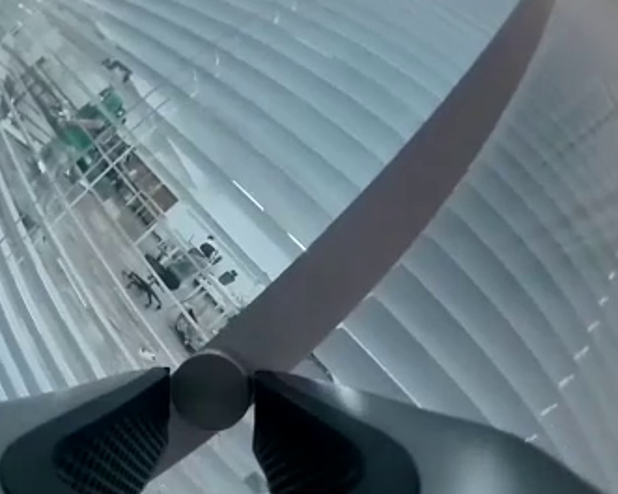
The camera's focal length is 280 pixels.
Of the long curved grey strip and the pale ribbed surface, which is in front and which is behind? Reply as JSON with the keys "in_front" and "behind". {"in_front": "long curved grey strip", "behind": "pale ribbed surface"}
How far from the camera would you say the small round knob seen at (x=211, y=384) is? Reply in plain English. Its depth is about 10.4 centimeters.
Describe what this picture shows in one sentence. A two-fingered gripper is at a round grey piece with a long curved grey strip extending from it, in front of a pale blue-grey ribbed surface, with a cluttered room with chairs visible at the left.
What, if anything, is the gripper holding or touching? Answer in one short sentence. It appears to be gripping a round grey knob-like piece between its fingertips.
